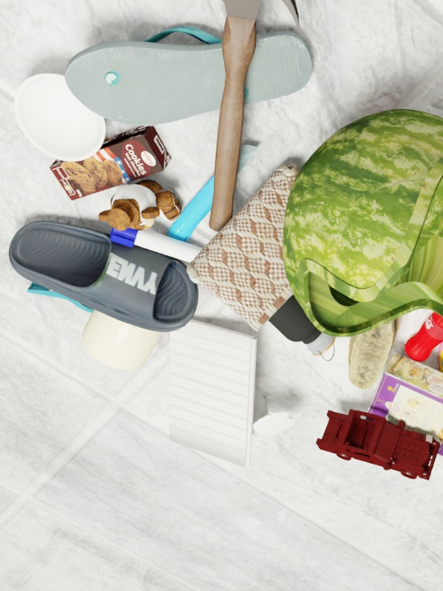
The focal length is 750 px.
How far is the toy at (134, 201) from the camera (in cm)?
92.3
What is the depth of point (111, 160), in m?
0.917
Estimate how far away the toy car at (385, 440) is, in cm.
107.0
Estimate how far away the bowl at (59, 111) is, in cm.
89.1
